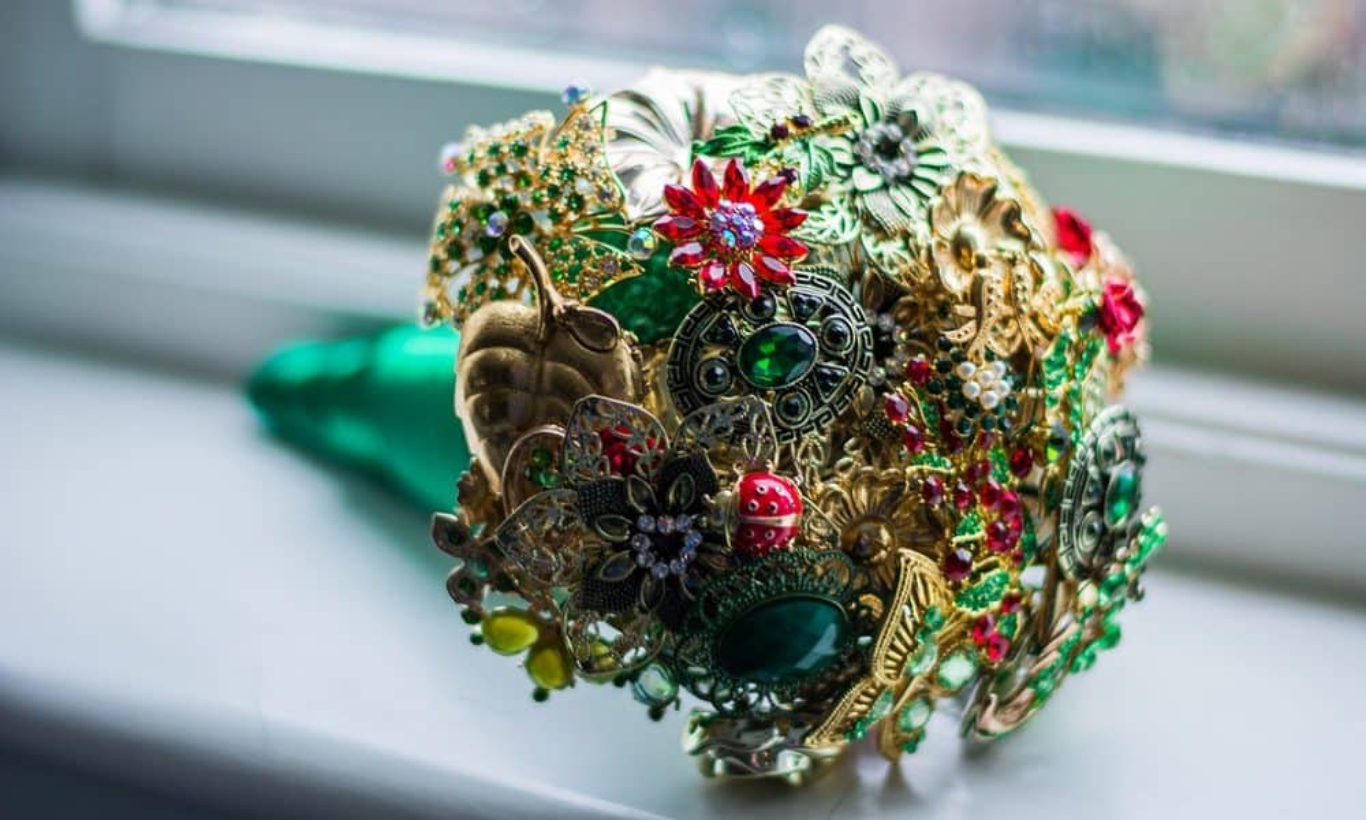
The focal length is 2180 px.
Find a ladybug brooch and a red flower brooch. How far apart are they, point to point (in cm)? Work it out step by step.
Ladybug brooch: at (765, 513), depth ≈ 52.0 cm
Red flower brooch: at (732, 230), depth ≈ 52.8 cm
Difference in the image plane ≈ 6.9 cm
Depth difference = 52.8 - 52.0 = 0.8 cm
Straight-line distance = sqrt(difference in the image plane^2 + depth difference^2) = sqrt(6.9^2 + 0.8^2) = 6.9 cm
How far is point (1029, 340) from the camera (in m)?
0.555
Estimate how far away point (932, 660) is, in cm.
55.2
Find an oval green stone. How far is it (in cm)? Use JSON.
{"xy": [783, 640], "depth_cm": 52.9}
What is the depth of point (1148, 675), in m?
0.635
